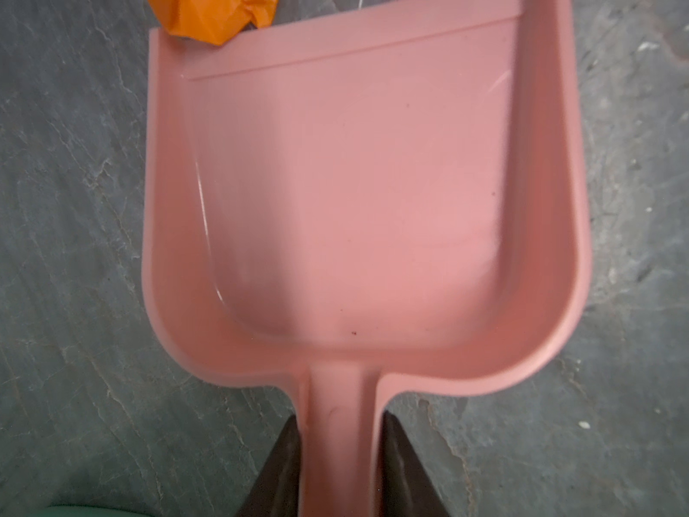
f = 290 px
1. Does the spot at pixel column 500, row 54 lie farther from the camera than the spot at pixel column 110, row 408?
nope
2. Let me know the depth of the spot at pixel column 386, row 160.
111mm
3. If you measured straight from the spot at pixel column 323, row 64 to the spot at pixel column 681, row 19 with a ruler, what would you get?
114mm
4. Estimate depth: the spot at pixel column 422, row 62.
104mm
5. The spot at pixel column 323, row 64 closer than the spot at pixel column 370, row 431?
nope
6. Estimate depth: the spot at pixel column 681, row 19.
90mm
